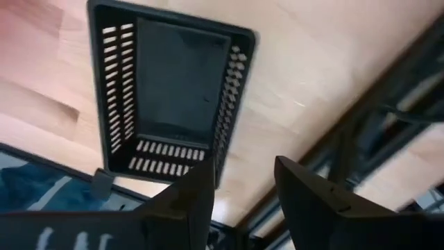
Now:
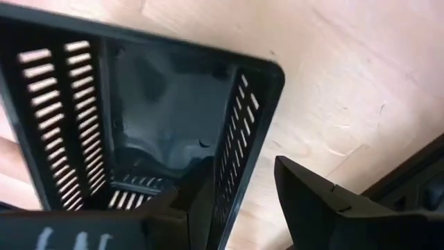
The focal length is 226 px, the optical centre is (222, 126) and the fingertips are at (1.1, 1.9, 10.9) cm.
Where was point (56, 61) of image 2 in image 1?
[117, 35]
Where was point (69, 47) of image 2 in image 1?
[124, 27]
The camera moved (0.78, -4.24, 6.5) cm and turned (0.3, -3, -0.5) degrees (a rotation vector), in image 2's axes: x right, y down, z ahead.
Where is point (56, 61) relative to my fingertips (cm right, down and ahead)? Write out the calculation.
In image 1: (117, 35)
Lens distortion: small
Corrected for the turn = (117, 35) rotated by (-0.3, 3, 0.5) degrees = (132, 38)
Parallax in x = 132 - 56 = 76 px
Pixels from centre = 132 - 222 = -90 px
Depth = (focal length * move right - pixels from centre * move ahead) / parallax = (226 * 0.78 - (-90) * 6.5) / 76 = (176.28 - (-585)) / 76 = 761.28 / 76 = 10.0 cm
Right of the camera = (x - centre x) * depth / focal length = (56 - 222) * 10.0 / 226 = -7.3 cm
Down from the camera = (y - centre y) * depth / focal length = (61 - 126) * 10.0 / 226 = -2.9 cm
Offset = (right, down, depth) - fingertips = (-7.3, -2.9, 10.0) - (1.1, 1.9, 10.9) = (-8.4, -4.8, -0.9) cm
Would the fingertips close on that exact spot? no
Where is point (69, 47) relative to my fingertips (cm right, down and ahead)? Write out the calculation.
In image 1: (124, 27)
Lens distortion: small
Corrected for the turn = (124, 27) rotated by (-0.3, 3, 0.5) degrees = (139, 30)
Parallax in x = 139 - 69 = 70 px
Pixels from centre = 139 - 222 = -83 px
Depth = (focal length * move right - pixels from centre * move ahead) / parallax = (226 * 0.78 - (-83) * 6.5) / 70 = (176.28 - (-539.5)) / 70 = 715.78 / 70 = 10.2 cm
Right of the camera = (x - centre x) * depth / focal length = (69 - 222) * 10.2 / 226 = -6.9 cm
Down from the camera = (y - centre y) * depth / focal length = (47 - 126) * 10.2 / 226 = -3.6 cm
Offset = (right, down, depth) - fingertips = (-6.9, -3.6, 10.2) - (1.1, 1.9, 10.9) = (-8.0, -5.5, -0.7) cm
Would the fingertips close on that exact spot? no
